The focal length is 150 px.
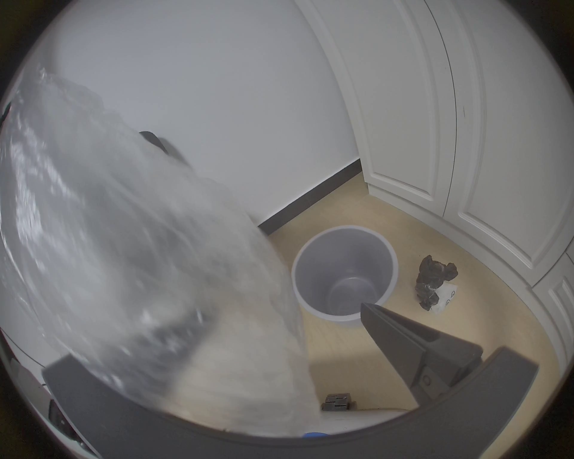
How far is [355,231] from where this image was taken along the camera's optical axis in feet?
1.192

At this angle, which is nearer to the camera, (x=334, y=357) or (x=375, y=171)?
(x=334, y=357)

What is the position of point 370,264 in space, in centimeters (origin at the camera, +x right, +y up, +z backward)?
(23.8, -9.5, -39.8)

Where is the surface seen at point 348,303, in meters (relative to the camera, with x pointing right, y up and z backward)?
(0.203, -0.236, -0.455)

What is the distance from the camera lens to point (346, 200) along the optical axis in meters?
0.801

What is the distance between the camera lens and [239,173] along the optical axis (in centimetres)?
66.7

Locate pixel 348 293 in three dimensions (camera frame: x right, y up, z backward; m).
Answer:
(0.209, -0.208, -0.476)

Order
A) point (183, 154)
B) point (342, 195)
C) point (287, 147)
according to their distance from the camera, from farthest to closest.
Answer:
point (342, 195) > point (287, 147) > point (183, 154)

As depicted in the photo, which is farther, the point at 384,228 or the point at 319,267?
the point at 384,228

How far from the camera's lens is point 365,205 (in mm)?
712

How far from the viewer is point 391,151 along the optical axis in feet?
1.446

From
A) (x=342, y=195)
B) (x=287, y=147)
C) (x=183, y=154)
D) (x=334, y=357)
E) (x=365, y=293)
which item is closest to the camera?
(x=334, y=357)

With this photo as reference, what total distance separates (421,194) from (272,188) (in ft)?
2.133

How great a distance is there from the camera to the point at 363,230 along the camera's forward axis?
343mm

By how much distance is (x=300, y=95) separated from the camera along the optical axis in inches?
22.30

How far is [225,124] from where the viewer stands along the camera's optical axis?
536 mm

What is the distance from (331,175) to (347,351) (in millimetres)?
836

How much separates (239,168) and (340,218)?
0.535 m

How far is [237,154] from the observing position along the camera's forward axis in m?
0.620

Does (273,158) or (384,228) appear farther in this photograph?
(273,158)

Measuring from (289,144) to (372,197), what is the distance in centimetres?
49.3

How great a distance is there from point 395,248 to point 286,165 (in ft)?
1.984

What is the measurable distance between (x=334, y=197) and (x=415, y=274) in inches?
23.11
